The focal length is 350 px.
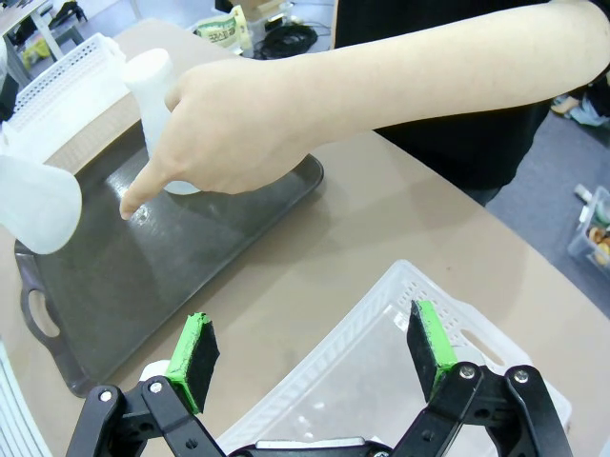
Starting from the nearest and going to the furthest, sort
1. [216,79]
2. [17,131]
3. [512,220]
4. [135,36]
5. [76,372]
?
[216,79], [76,372], [17,131], [135,36], [512,220]

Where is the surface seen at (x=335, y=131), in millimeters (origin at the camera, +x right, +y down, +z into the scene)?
(18, -66, 207)

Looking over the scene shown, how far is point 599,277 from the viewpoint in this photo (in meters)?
1.074

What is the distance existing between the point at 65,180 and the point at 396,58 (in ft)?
1.155

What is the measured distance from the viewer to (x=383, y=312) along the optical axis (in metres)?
0.335

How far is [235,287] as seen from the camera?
361mm

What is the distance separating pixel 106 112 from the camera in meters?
0.517

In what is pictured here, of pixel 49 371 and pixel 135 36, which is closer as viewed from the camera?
pixel 49 371

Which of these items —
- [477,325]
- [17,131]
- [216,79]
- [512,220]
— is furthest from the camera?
[512,220]

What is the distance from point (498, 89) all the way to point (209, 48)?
0.548 metres

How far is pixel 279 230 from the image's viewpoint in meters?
0.387

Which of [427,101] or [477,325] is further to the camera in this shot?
[477,325]

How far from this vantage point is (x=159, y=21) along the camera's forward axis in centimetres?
65.9

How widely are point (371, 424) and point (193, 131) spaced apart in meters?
0.288

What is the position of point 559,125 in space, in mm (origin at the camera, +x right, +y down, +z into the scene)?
(1372, -608, 1441)

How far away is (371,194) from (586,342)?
0.321 m

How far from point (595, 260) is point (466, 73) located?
138.4 cm

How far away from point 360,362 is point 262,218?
190 mm

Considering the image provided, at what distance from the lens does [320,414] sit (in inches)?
11.68

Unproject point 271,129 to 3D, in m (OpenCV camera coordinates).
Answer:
(-0.020, -0.063, 0.194)

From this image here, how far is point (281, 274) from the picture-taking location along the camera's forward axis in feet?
1.194

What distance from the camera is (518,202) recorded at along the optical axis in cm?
125.8

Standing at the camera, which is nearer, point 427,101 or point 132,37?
point 427,101
